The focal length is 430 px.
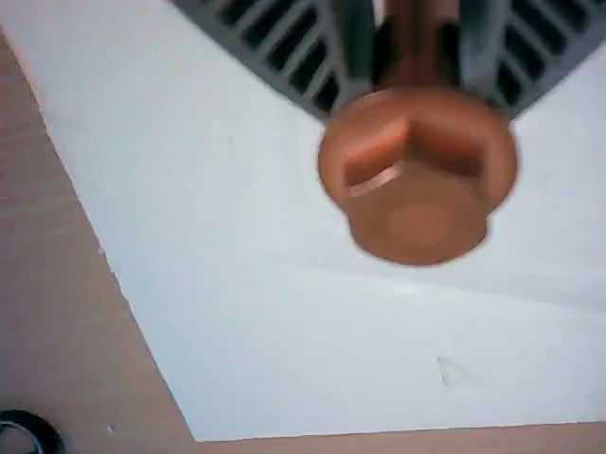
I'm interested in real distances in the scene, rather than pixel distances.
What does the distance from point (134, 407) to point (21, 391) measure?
54mm

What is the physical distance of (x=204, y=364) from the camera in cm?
22.8

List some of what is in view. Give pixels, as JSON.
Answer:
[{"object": "bolt", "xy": [417, 175]}]

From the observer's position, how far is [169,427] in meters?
0.226

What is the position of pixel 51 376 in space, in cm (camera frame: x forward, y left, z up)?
(21.4, 12.0, -7.7)

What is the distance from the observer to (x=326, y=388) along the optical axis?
24.1 centimetres

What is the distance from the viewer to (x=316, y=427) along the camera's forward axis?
241 mm

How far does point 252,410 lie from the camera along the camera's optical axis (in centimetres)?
23.1

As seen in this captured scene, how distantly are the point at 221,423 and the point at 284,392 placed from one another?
0.037m

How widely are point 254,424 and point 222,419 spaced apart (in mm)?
17

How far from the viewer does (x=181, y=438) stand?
8.90 inches

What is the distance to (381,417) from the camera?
24.8 cm

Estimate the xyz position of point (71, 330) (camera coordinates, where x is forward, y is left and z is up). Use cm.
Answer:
(22.3, 11.4, -5.6)

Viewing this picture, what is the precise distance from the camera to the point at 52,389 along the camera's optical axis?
0.213m

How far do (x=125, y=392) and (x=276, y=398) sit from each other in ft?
0.258
